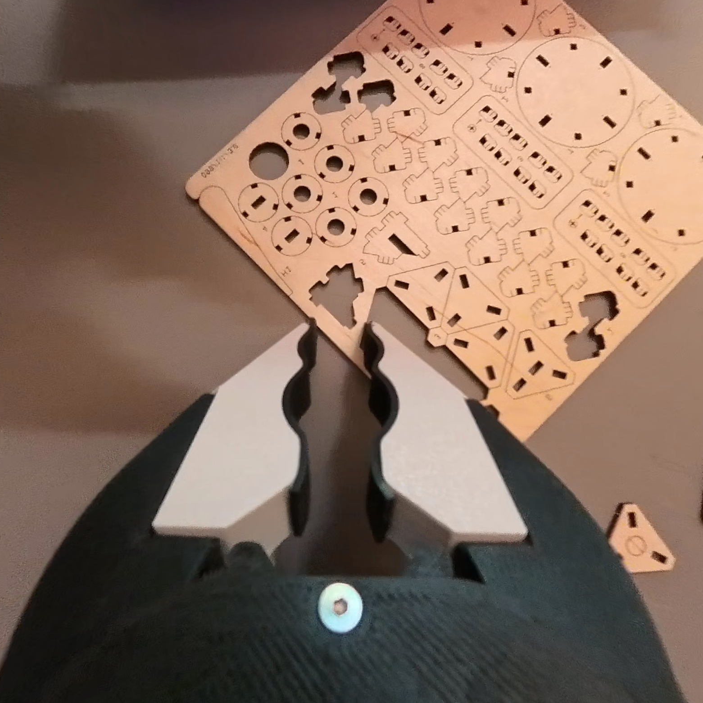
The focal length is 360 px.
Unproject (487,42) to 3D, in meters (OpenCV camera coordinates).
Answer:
(0.062, -0.141, 0.171)

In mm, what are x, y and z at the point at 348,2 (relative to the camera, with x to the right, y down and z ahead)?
(-2, -164, 173)

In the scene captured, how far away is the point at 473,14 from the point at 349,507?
22.9cm

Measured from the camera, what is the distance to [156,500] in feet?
0.219

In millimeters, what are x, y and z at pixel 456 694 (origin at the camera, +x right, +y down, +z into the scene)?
(12, 40, 42)

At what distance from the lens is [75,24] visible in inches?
6.61

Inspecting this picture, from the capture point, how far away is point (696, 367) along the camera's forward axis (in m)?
0.160

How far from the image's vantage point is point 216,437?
8.0 centimetres

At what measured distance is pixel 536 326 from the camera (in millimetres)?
157

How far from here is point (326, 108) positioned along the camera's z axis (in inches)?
6.63

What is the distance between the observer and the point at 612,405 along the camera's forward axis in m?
0.157

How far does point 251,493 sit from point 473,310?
0.122 metres

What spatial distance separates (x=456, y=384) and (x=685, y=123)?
0.159 metres

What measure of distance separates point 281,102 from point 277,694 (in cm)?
19.8

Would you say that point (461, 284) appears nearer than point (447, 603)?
No

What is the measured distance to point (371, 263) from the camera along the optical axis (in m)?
0.158

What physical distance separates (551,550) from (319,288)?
124 mm

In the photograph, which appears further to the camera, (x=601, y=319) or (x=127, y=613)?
(x=601, y=319)

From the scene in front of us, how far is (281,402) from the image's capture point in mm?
91

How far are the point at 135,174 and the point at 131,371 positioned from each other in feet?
0.291

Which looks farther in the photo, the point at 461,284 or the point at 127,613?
the point at 461,284
